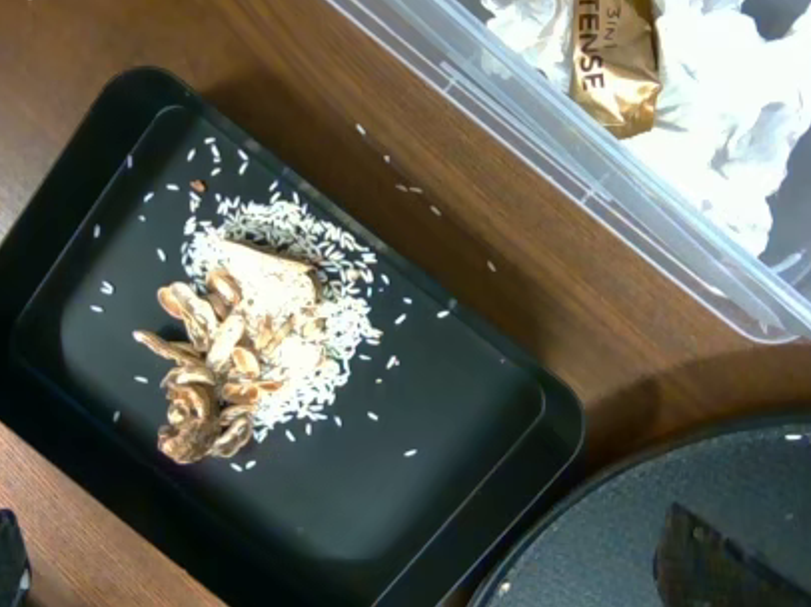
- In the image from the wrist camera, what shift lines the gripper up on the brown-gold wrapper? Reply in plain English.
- For the TCP to aim directly at the brown-gold wrapper, the required in-plane correction is 11.2 centimeters to the right and 5.9 centimeters up.
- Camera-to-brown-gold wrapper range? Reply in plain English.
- The brown-gold wrapper lies at roughly 27.4 centimeters from the camera.
